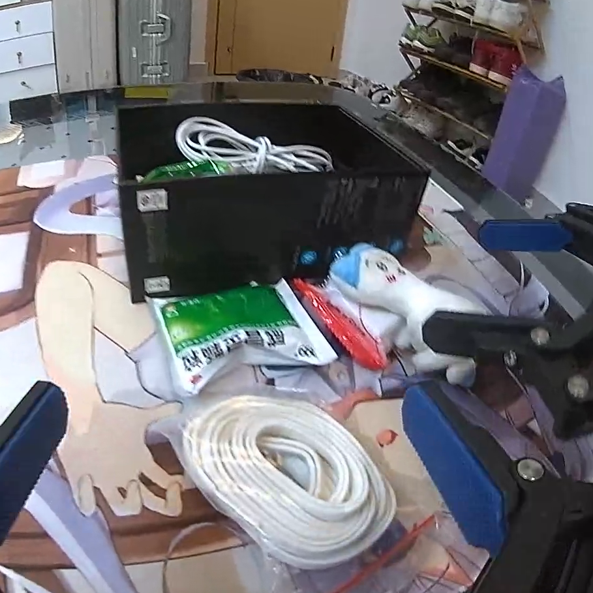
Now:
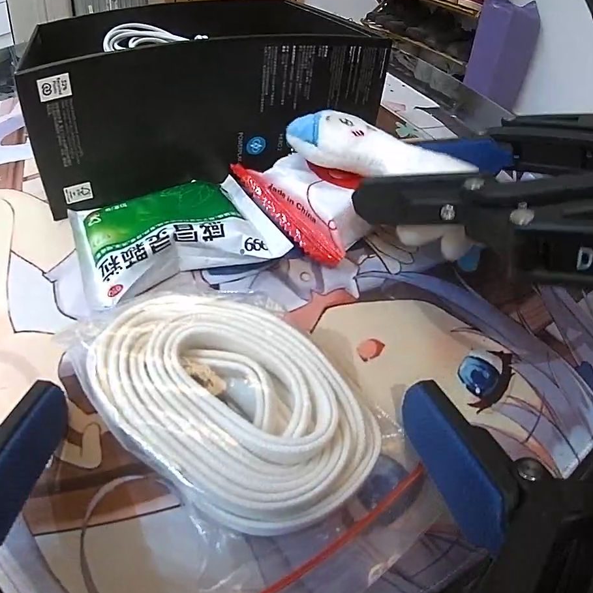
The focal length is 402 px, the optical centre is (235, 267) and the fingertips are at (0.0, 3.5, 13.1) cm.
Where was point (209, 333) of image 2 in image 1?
[279, 426]
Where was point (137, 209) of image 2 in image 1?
[209, 307]
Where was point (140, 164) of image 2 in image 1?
[212, 267]
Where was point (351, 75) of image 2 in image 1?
[394, 199]
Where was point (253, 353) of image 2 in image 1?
[310, 441]
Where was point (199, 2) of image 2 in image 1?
[263, 103]
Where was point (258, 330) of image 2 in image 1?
[314, 425]
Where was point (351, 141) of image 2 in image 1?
[384, 285]
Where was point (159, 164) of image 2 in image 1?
[229, 268]
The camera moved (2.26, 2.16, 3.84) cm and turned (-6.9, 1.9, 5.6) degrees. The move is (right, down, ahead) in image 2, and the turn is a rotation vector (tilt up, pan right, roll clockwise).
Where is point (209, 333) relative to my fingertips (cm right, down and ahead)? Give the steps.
Same point in image 1: (279, 426)
Lens distortion: small
Without the rotation = (279, 426) rotated by (6.9, -1.9, -5.6) degrees = (276, 368)
Disparity in x = 276 - 209 = 67 px
Pixels from centre = 276 - 235 = 41 px
Depth = (focal length * move right - pixels from centre * move ahead) / disparity = (402 * 2.26 - 41 * 3.84) / 67 = (908.52 - 157.44) / 67 = 751.08 / 67 = 11.2 cm
Right of the camera = (x - centre x) * depth / focal length = (209 - 235) * 11.2 / 402 = -0.7 cm
Down from the camera = (y - centre y) * depth / focal length = (333 - 267) * 11.2 / 402 = 1.8 cm
From the fingertips = (right, down, depth) - fingertips = (-0.7, 1.8, 11.2) - (0.0, 3.5, 13.1) = (-0.7, -1.7, -1.9) cm
Is that point where the fingertips would close? no
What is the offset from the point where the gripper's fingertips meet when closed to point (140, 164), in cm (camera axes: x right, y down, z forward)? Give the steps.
Same point in image 1: (212, 267)
Lens distortion: too large to triangulate
Depth: about 17.0 cm
Right of the camera: about -4.2 cm
Down from the camera: about -4.5 cm
From the fingertips = (right, down, depth) - fingertips = (-4.2, -4.5, 17.0) - (0.0, 3.5, 13.1) = (-4.2, -8.0, 3.9) cm
Is that point where the fingertips would close? no
